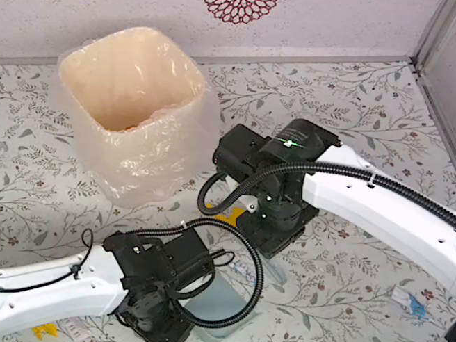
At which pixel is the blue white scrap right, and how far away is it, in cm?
(405, 298), 86.9 cm
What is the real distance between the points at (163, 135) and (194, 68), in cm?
13.9
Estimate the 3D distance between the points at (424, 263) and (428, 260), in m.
0.009
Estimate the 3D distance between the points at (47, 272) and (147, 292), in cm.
12.1
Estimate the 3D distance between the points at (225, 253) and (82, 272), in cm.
28.6
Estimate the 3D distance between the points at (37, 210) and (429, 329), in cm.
71.1
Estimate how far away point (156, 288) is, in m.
0.59
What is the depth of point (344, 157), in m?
0.55
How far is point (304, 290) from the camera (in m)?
0.90
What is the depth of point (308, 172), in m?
0.54
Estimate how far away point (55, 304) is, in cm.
51.2
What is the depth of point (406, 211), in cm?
49.1
